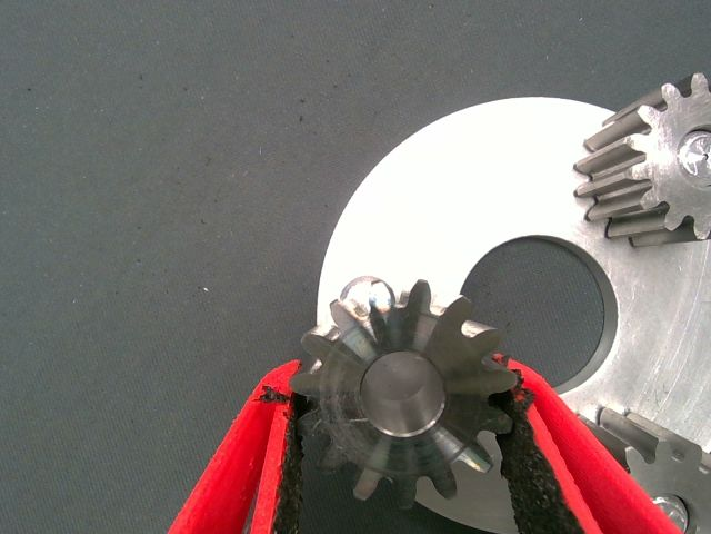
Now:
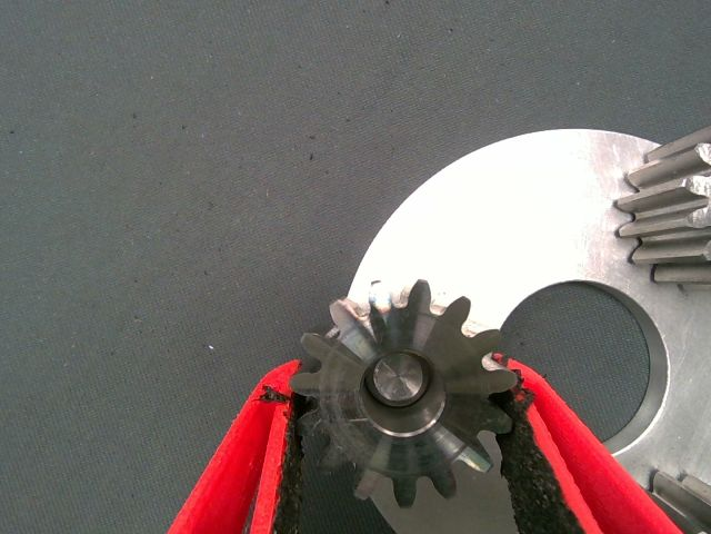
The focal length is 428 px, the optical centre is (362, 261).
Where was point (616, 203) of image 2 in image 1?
[575, 165]
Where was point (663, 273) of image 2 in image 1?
[616, 228]
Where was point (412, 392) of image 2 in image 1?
moved
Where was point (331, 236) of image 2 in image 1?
[317, 191]
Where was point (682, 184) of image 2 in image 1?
[624, 141]
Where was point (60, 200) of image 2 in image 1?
[72, 153]
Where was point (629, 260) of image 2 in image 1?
[585, 218]
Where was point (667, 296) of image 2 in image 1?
[619, 251]
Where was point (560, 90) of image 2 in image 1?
[530, 63]
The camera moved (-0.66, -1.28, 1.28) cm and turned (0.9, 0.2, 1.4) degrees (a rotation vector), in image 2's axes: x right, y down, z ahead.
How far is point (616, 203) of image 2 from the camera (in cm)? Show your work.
Match in image 1: (575, 165)
Lens distortion: small
Corrected for the turn = (575, 165) rotated by (-0.9, -0.2, -1.4) degrees = (570, 167)
Disparity in x = 570 - 616 = -46 px
Pixels from centre = 570 - 362 = 208 px
Depth = (focal length × move right - pixels from centre × move ahead) / disparity = (428 × (-0.66) - 208 × 1.28) / (-46) = (-282.48 - 266.24) / (-46) = -548.72 / (-46) = 11.9 cm
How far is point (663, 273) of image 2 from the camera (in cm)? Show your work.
Match in image 1: (616, 228)
Lens distortion: small
Corrected for the turn = (616, 228) rotated by (-0.9, -0.2, -1.4) degrees = (613, 229)
Disparity in x = 613 - 663 = -50 px
Pixels from centre = 613 - 362 = 251 px
Depth = (focal length × move right - pixels from centre × move ahead) / disparity = (428 × (-0.66) - 251 × 1.28) / (-50) = (-282.48 - 321.28) / (-50) = -603.76 / (-50) = 12.1 cm
